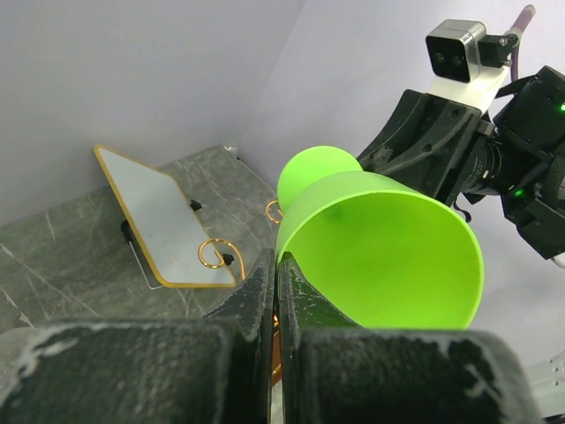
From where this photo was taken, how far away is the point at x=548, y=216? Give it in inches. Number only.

12.6

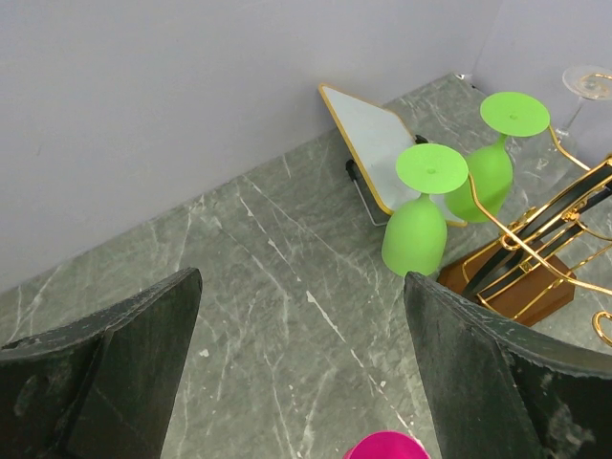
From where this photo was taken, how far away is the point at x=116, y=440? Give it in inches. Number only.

3.4

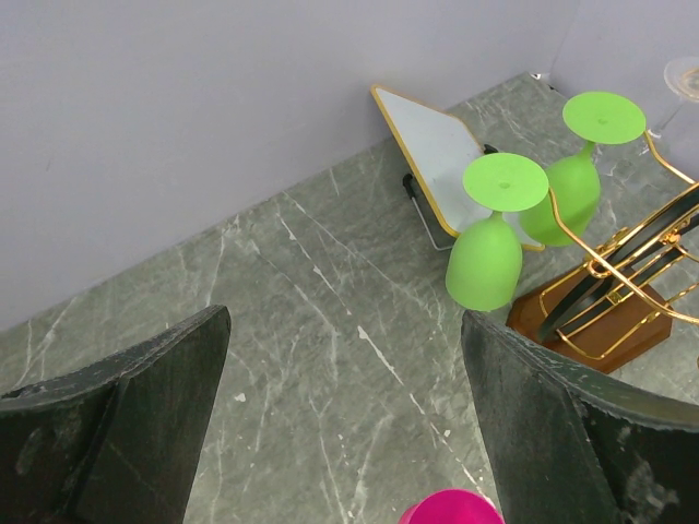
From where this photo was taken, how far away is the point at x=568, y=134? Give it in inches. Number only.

30.3

